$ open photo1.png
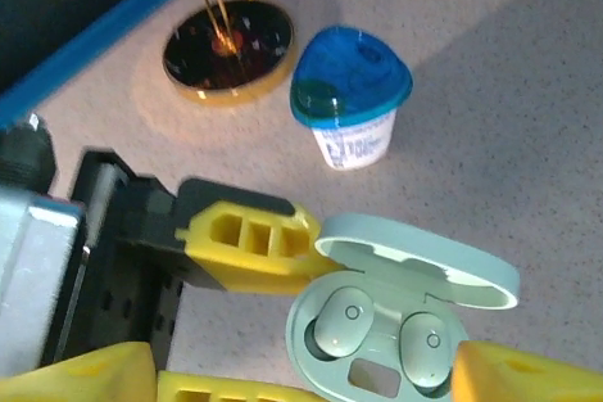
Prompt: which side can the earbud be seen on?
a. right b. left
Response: a.

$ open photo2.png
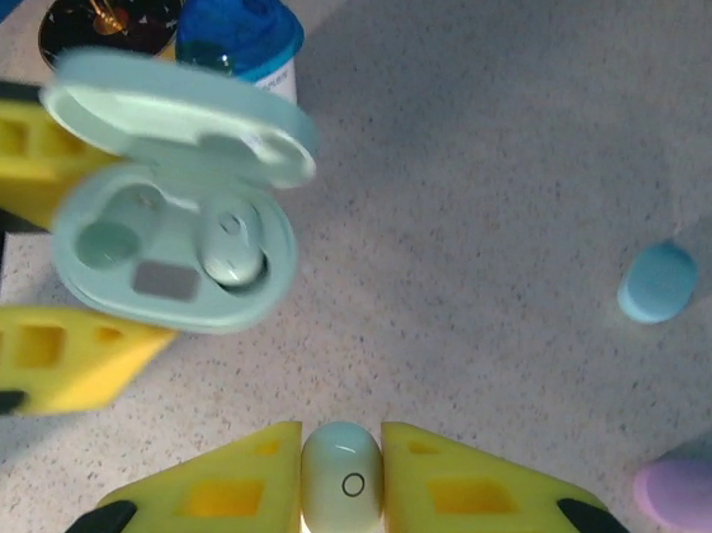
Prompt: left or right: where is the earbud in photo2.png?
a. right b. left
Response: b.

